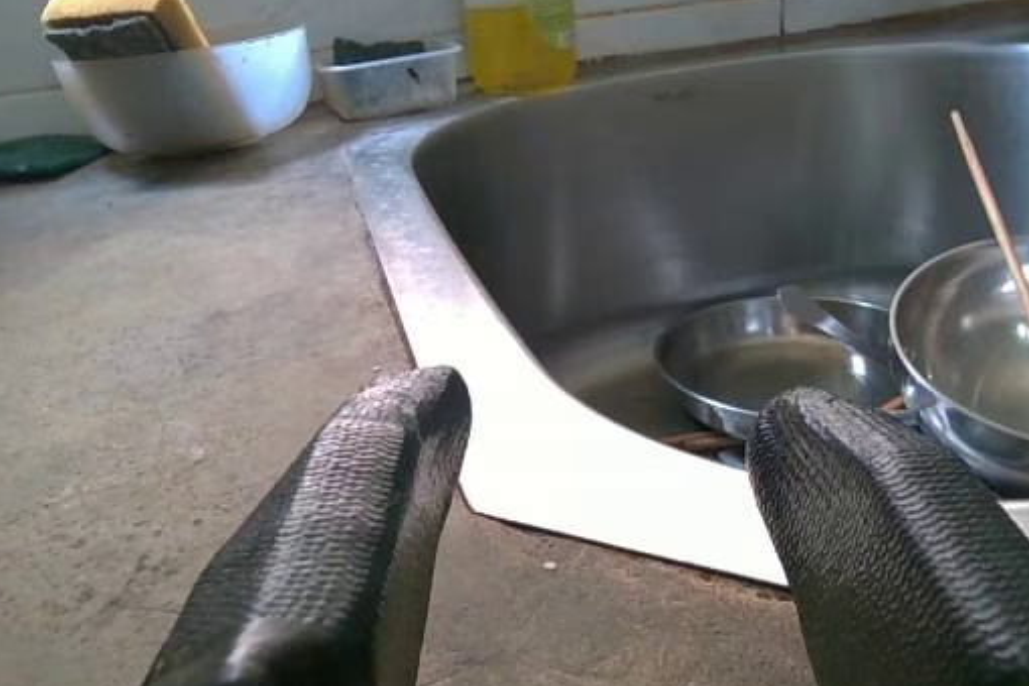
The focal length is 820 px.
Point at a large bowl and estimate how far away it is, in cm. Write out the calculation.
Pixel: (200, 99)
Edges: (82, 113), (310, 81)
Size in the image = sqrt((310 - 82)^2 + (113 - 81)^2) = 230 px
Real size ≈ 11.9 cm
Distance from the camera = focal length * real size / size in the image = 820 * 11.9 / 230 = 42.4 cm
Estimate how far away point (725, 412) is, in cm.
48.4
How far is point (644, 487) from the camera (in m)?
0.150
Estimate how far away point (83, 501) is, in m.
0.167
